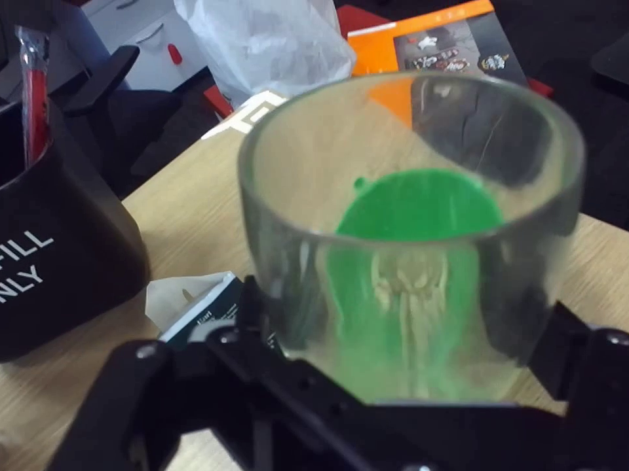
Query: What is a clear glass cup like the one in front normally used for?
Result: Holding drinks.
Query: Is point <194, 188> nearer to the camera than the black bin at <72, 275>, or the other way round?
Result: black bin at <72, 275>
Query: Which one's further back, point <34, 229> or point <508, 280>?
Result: point <34, 229>
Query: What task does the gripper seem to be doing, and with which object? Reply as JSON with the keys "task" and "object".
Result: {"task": "holding or moving", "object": "clear glass cup"}
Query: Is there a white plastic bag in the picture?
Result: Yes, a crumpled white plastic bag is near the top.
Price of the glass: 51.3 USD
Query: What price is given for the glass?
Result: The glass is priced at 51.3 USD.
